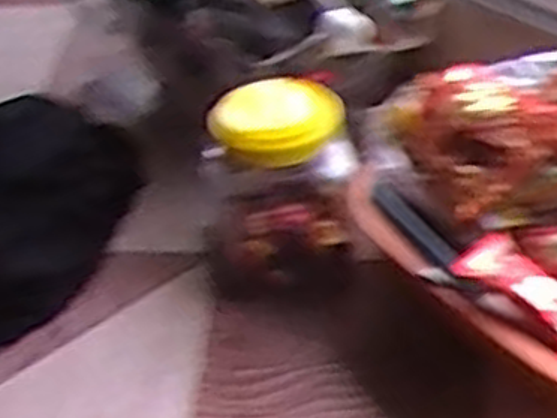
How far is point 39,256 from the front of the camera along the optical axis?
0.791 meters

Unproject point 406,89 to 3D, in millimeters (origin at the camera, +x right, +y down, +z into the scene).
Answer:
(104, -98, 833)

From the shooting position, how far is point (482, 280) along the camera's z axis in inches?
26.65

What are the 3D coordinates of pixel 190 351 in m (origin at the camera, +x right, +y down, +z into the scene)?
(-0.067, 0.110, 0.781)

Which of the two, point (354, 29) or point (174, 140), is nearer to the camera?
point (354, 29)

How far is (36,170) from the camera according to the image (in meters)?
0.830

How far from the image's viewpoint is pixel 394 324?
2.492 feet

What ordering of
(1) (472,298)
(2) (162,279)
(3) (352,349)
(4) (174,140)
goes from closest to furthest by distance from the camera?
(1) (472,298), (3) (352,349), (2) (162,279), (4) (174,140)

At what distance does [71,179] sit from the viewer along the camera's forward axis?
83.4 cm

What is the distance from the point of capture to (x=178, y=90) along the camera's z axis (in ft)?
3.197

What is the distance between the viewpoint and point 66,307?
79.6 centimetres

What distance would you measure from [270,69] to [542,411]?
0.331m

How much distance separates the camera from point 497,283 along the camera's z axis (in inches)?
26.53

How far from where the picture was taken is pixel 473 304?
681mm

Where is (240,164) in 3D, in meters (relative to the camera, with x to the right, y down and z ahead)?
(-0.029, -0.034, 0.759)

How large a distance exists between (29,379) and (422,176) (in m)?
0.336

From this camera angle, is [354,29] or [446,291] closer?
[446,291]

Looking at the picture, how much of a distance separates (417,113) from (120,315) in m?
0.280

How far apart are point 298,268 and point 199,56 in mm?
212

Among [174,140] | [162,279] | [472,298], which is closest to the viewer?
[472,298]

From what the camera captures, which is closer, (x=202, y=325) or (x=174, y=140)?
(x=202, y=325)

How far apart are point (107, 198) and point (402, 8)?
0.976 feet

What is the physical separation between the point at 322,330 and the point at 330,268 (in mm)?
56
